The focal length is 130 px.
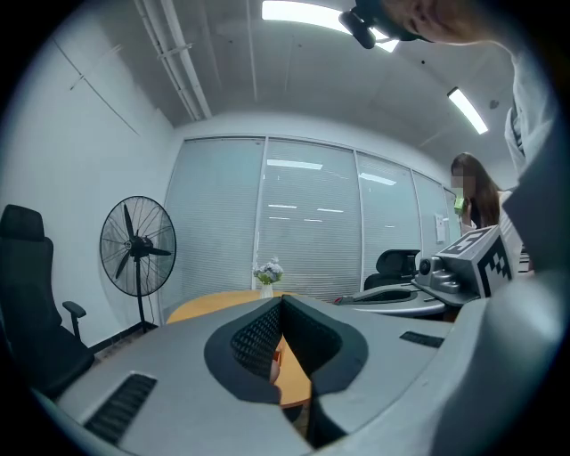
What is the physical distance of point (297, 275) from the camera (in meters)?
1.21

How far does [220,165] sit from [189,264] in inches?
43.13

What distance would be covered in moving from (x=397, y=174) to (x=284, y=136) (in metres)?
1.66

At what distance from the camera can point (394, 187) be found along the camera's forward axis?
58.21 inches

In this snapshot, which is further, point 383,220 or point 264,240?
point 383,220

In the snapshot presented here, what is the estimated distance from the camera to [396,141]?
1643mm

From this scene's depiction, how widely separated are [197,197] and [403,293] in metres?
1.59

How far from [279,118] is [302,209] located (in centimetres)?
128.3

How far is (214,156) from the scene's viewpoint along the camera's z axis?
1.32 metres

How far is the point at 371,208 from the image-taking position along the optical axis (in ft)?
4.54

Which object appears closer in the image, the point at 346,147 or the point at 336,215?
the point at 336,215

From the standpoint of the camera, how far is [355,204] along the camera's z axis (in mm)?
1370

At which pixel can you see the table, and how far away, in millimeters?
(209, 306), 688 millimeters

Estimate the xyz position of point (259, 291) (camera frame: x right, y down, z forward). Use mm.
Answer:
(-225, 555, 1104)

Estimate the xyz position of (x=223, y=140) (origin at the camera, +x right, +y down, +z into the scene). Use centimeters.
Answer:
(-73.2, -105.8, 135.9)

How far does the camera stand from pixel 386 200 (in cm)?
142.6

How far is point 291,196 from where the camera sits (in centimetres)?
131.7

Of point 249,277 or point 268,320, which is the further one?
point 249,277
